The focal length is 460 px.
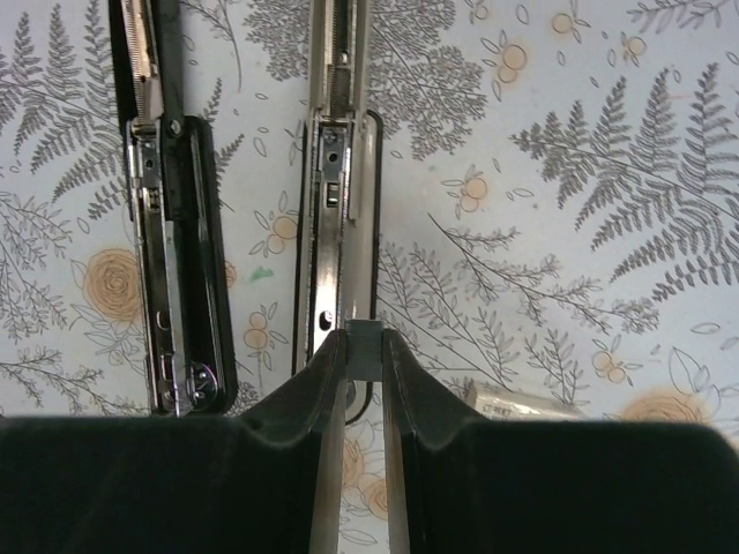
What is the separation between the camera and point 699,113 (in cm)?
19.8

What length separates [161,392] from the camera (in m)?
0.22

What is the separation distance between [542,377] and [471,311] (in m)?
0.05

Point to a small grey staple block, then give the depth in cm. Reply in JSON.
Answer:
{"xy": [366, 344], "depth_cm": 14.9}

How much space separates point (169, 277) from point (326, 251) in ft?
0.25

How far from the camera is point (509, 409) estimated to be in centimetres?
22.3

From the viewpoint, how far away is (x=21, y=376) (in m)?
0.26

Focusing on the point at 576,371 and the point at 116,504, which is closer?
the point at 116,504

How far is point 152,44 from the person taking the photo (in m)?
0.19

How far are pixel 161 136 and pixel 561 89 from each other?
17.9 cm

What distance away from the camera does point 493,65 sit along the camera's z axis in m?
0.20

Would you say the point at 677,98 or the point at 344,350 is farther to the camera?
the point at 677,98

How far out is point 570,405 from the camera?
227 mm

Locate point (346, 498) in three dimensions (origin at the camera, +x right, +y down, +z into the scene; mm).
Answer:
(-13, 119, 250)

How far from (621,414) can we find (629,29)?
0.18 m

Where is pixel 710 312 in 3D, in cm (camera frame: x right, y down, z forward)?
(16.1, 1.4, 21.2)

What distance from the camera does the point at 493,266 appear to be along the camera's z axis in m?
0.22

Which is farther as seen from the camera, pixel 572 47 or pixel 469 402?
pixel 469 402
